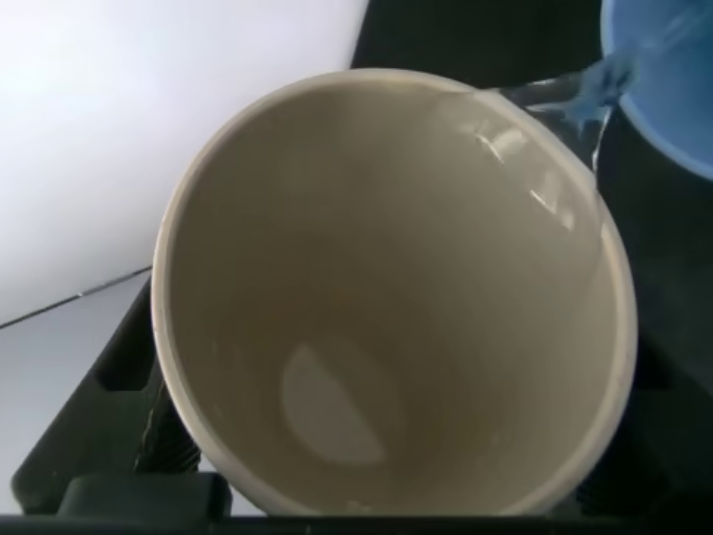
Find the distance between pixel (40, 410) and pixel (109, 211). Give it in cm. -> About 15.6 centimeters
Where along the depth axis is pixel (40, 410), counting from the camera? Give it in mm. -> About 337 millimeters
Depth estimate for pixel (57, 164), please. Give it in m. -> About 0.279 meters
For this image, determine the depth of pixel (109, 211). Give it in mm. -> About 332 millimeters
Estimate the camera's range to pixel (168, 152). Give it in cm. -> About 32.0 centimeters
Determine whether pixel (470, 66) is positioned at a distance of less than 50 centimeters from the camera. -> Yes
